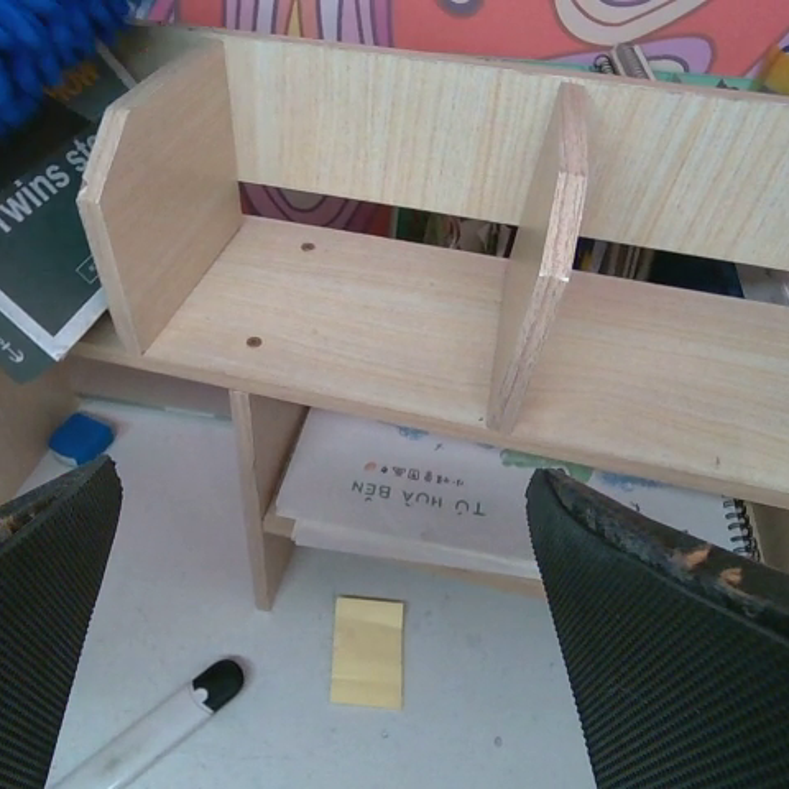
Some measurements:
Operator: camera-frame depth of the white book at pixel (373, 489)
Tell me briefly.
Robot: Looks like 41.6 centimetres.
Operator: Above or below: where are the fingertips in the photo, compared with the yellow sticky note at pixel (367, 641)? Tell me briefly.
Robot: In the photo, the fingertips are above the yellow sticky note at pixel (367, 641).
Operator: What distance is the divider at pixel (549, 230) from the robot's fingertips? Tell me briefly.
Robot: I estimate 14.9 centimetres.
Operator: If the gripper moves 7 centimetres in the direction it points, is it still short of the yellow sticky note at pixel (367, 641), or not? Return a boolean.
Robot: True
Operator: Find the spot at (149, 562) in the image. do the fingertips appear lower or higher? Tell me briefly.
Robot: The fingertips are higher in the image.
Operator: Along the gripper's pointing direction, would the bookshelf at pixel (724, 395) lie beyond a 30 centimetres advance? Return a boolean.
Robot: False
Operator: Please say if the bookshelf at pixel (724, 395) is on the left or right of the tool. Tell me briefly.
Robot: That's right.
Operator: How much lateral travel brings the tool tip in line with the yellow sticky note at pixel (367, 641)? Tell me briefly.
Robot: For the yellow sticky note at pixel (367, 641): 2.8 centimetres right.
